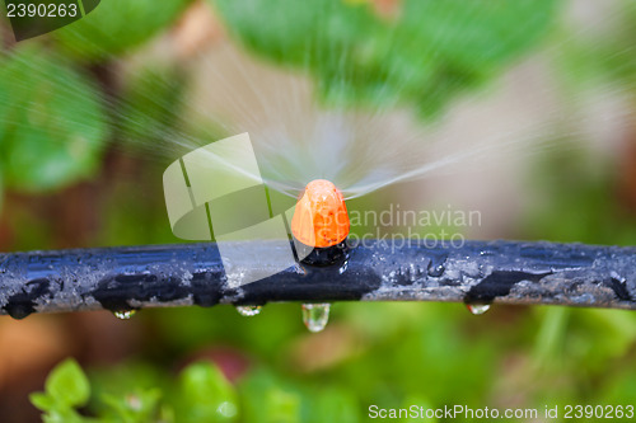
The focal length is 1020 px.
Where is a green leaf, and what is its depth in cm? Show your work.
Pixel: (68, 384)
Opposite edges: (57, 365), (80, 405)
Apparent size = √((80 - 57)² + (405 - 365)²) = 46 px
Real size ≈ 1.2 cm
Depth = focal length · real size / apparent size = 1020 · 1.2 / 46 = 26.6 cm
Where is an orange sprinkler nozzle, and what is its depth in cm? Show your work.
Pixel: (321, 215)
Opposite edges: (319, 247), (322, 179)
Apparent size = √((322 - 319)² + (247 - 179)²) = 68 px
Real size ≈ 1.4 cm
Depth = focal length · real size / apparent size = 1020 · 1.4 / 68 = 21.0 cm
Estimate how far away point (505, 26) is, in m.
0.32
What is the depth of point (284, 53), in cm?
32.6
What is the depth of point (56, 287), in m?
0.21
